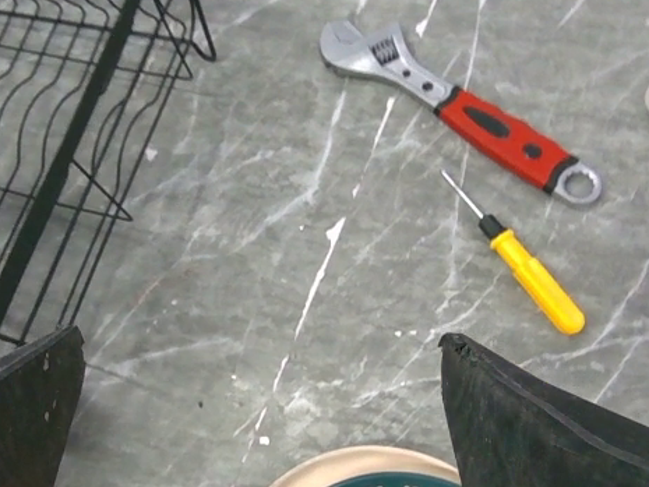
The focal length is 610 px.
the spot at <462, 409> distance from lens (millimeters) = 129
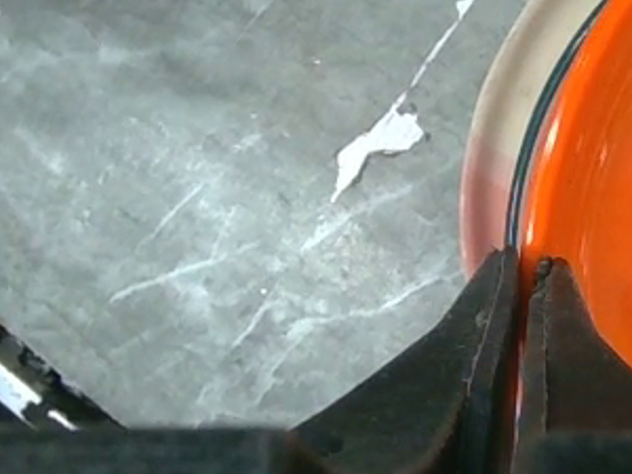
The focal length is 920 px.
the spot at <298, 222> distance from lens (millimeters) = 288
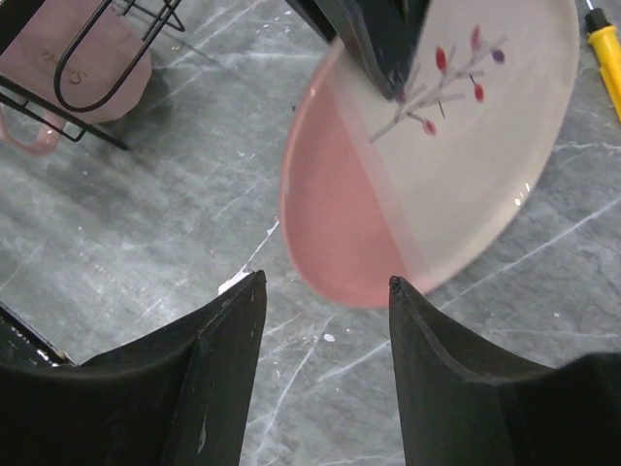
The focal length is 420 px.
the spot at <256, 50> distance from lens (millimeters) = 345
